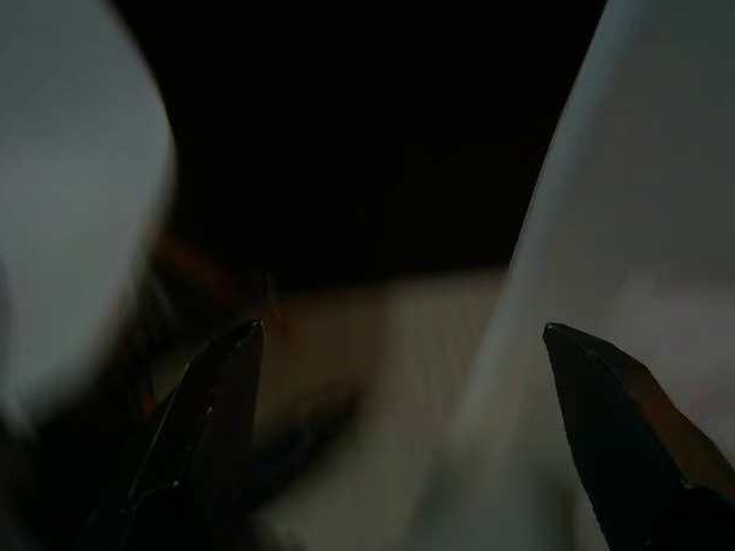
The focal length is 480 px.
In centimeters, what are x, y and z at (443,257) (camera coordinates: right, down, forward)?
(13.7, -3.3, 86.9)

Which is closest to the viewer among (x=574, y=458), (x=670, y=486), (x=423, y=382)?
(x=670, y=486)

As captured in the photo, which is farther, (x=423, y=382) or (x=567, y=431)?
(x=423, y=382)

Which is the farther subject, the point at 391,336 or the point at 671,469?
the point at 391,336

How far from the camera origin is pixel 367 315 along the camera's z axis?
0.880 m

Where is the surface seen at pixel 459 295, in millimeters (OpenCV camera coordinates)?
(165, 35, 867)

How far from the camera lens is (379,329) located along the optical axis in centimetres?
86.1

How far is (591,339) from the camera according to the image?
0.102 metres

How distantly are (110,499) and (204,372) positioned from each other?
0.081ft

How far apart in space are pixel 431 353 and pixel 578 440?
73.5cm

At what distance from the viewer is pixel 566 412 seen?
10.4 cm

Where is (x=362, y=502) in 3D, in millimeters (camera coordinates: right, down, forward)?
(-7, 350, 741)

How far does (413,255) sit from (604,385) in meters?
0.783

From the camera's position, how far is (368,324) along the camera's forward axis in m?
0.870

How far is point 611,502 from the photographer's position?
0.083 metres

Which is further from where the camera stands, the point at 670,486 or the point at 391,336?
the point at 391,336

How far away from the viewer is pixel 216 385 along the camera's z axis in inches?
3.25

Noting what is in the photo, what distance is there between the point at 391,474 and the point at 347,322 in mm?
268

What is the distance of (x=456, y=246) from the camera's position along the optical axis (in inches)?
33.77

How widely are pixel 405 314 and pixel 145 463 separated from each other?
0.803 meters

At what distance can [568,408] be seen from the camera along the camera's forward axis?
0.102 meters

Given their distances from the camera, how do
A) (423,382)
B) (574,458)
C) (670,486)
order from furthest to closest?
1. (423,382)
2. (574,458)
3. (670,486)

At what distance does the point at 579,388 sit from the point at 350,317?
0.791m
